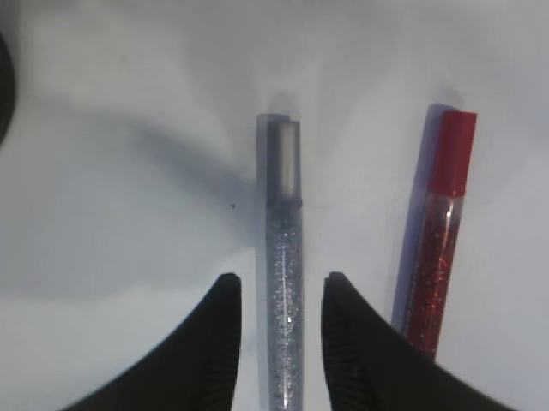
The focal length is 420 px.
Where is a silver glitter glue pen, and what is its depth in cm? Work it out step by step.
Location: (283, 282)
Opposite edges: (267, 266), (301, 266)
Apparent size = 301 - 267 = 34 px
Real size: about 1.4 cm
Depth = focal length * real size / apparent size = 420 * 1.4 / 34 = 17.3 cm
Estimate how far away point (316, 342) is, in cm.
18.0
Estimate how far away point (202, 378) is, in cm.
7.0
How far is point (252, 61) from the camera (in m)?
0.156
